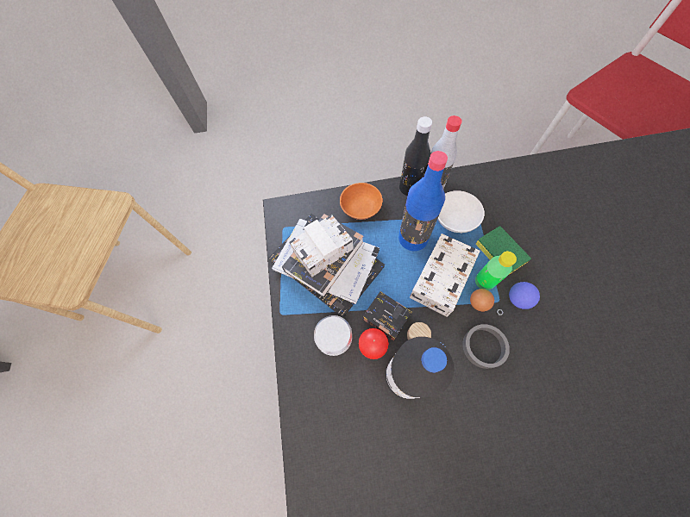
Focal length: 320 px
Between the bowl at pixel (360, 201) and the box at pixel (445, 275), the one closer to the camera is the box.
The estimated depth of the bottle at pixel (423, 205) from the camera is 0.645 meters.
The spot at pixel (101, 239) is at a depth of 1.095 meters.
